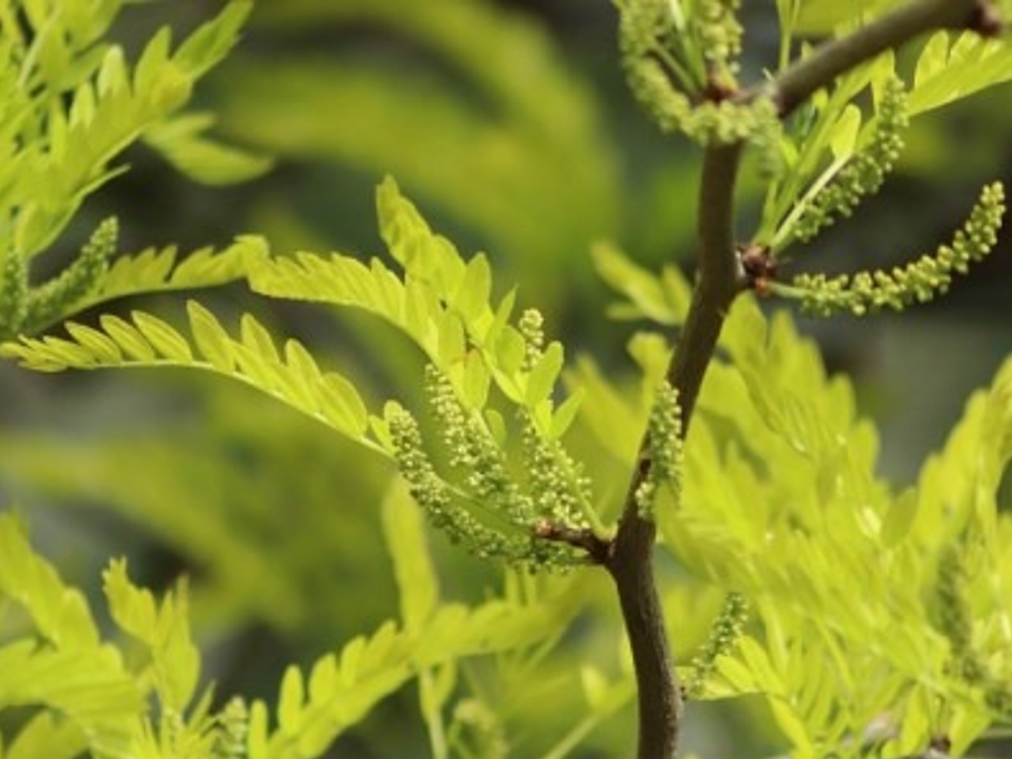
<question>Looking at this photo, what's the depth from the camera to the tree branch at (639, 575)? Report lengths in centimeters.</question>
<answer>81</answer>
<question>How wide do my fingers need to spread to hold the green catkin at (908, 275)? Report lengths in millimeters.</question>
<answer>9</answer>
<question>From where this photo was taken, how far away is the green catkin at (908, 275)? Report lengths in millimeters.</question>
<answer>792</answer>
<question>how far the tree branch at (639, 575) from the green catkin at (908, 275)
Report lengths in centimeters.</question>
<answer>9</answer>
